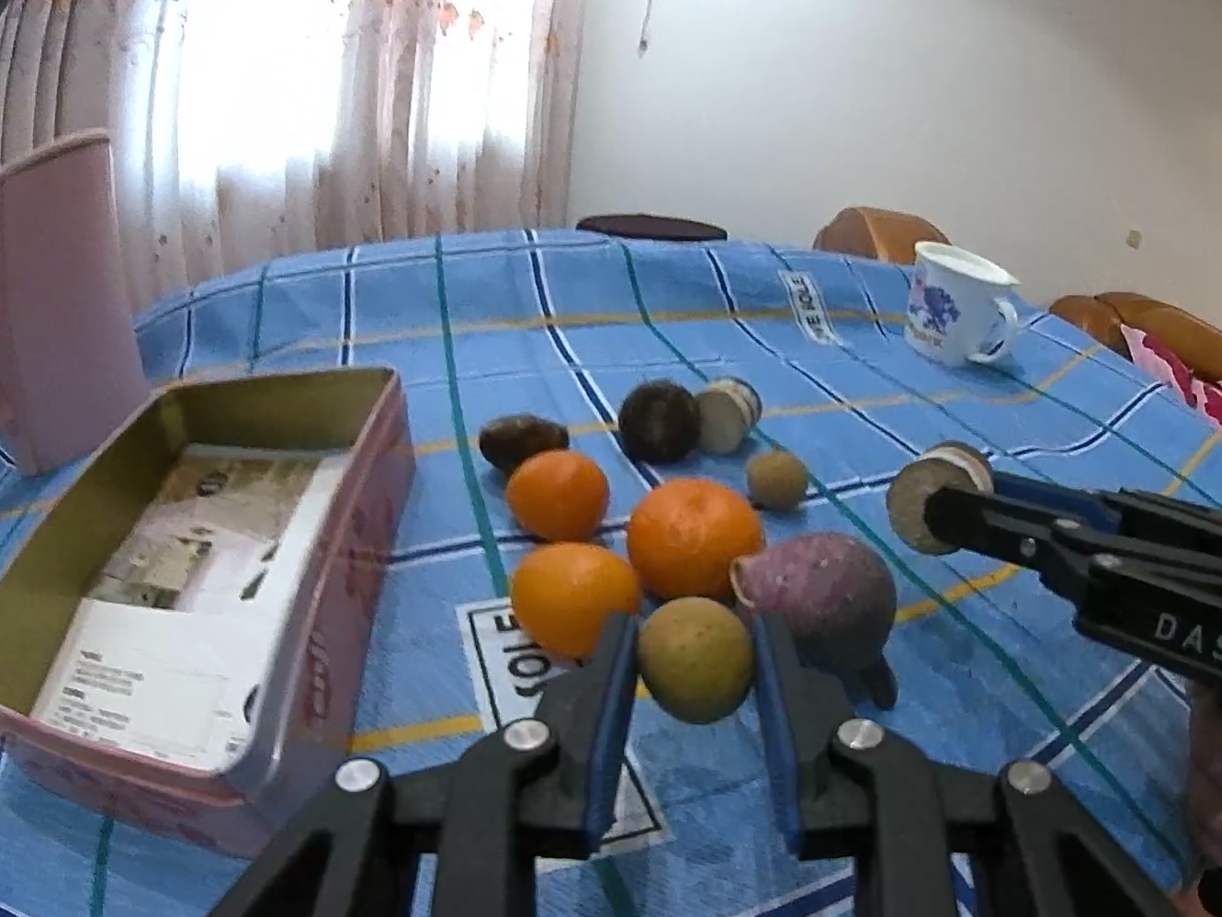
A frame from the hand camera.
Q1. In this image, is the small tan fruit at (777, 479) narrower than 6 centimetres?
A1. yes

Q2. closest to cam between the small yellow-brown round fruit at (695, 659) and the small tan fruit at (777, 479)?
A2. the small yellow-brown round fruit

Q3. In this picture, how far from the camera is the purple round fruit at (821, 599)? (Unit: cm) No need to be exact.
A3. about 15 centimetres

